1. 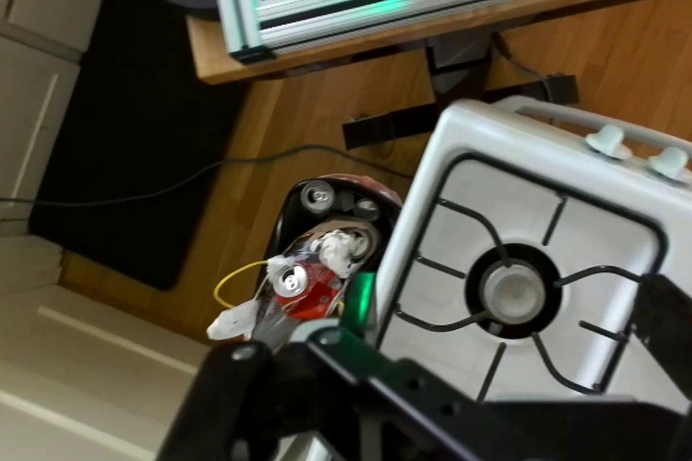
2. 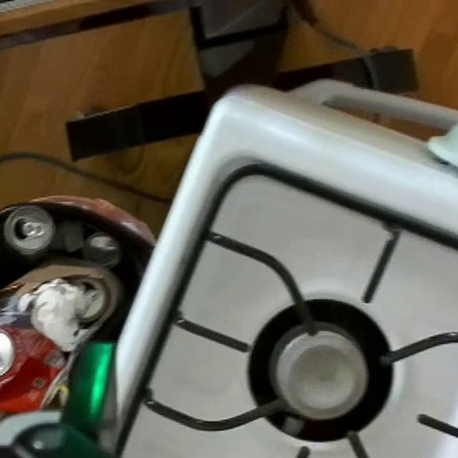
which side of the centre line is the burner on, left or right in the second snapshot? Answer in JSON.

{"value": "right"}

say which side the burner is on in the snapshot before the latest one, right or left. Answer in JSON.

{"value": "right"}

